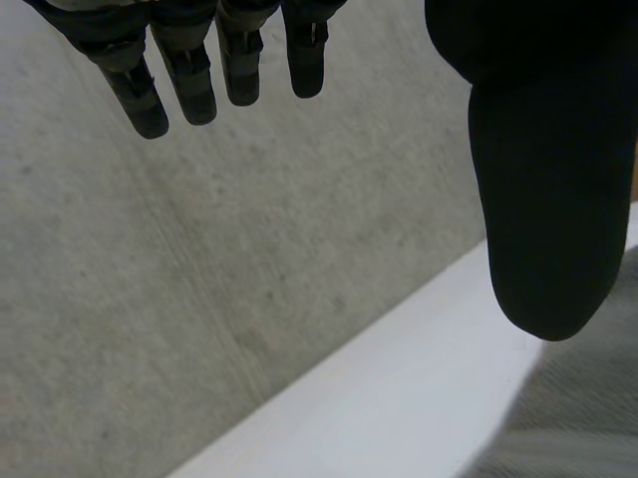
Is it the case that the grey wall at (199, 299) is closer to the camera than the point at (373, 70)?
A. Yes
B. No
A. Yes
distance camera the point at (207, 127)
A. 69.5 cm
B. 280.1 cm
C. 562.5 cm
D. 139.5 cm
A. 69.5 cm
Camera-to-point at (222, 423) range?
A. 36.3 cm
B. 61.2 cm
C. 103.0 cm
B. 61.2 cm
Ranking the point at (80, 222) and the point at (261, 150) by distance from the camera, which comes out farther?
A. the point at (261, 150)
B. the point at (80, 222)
A. the point at (261, 150)
